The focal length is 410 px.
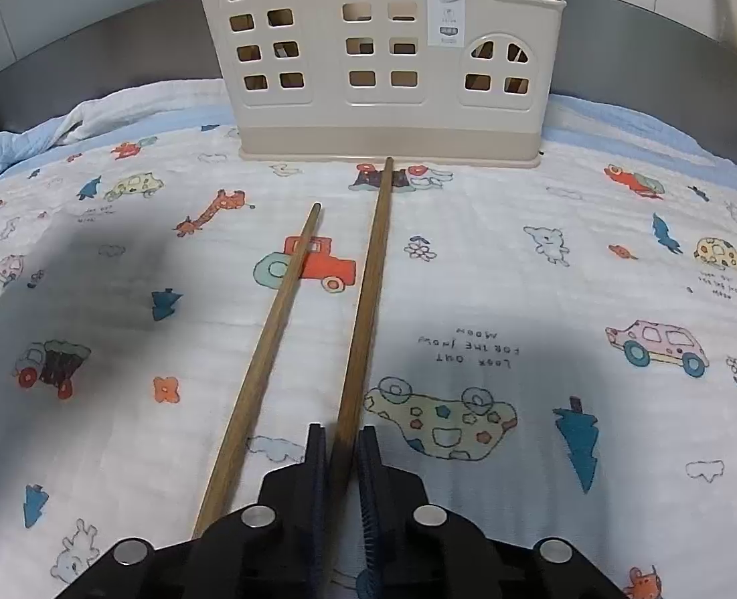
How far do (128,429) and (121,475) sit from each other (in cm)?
1.9

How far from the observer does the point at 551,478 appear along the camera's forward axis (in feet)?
0.37

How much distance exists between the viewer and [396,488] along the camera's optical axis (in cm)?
9.0

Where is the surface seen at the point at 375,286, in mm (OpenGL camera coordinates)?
(3, 5, -168)

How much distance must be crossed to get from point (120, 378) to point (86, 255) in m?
0.10

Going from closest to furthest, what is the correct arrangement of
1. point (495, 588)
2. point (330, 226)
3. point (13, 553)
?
point (495, 588)
point (13, 553)
point (330, 226)

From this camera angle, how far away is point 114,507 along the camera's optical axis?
109mm

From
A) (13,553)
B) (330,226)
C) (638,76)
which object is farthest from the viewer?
(638,76)

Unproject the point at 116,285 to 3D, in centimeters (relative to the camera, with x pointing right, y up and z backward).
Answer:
(-12.5, 0.9, -17.8)

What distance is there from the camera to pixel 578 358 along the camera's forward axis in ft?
0.47

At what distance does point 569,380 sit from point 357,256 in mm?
103

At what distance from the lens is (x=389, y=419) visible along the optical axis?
0.430 feet

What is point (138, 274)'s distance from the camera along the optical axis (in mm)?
182

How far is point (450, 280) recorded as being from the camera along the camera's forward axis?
17.0 centimetres

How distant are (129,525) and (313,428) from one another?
0.07 m

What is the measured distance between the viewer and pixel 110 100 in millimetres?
298

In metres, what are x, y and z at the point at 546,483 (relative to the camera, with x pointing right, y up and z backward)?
(0.058, -0.057, -0.113)

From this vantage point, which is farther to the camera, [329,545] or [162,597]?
[329,545]

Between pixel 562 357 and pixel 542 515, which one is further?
pixel 562 357

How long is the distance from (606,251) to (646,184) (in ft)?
0.33

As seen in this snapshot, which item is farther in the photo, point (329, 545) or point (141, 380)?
point (141, 380)

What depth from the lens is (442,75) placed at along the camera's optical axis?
193 mm

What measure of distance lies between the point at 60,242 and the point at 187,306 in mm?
130
